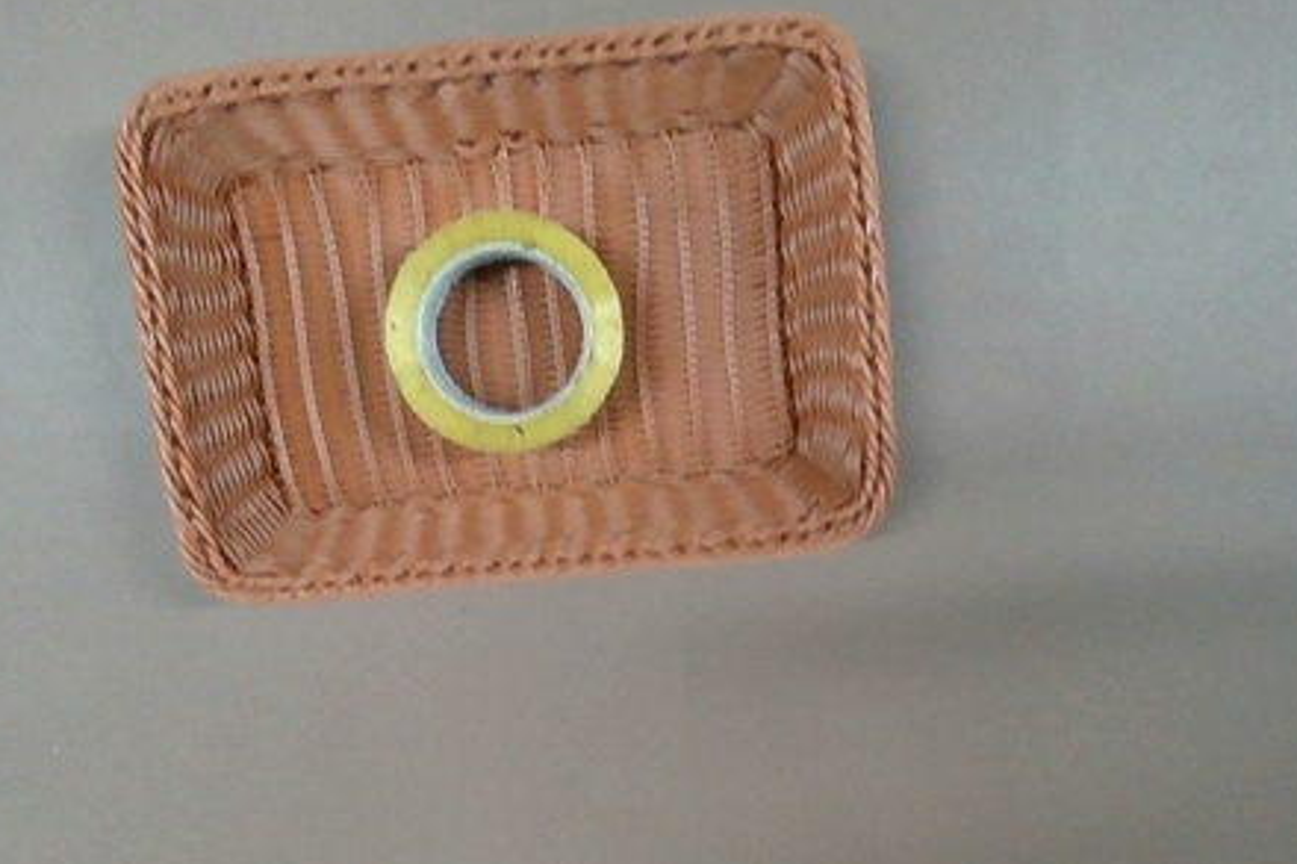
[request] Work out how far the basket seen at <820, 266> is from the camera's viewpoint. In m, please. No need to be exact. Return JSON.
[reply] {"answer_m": 0.55}
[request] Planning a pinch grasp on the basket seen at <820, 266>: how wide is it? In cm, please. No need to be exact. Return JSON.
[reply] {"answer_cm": 24}
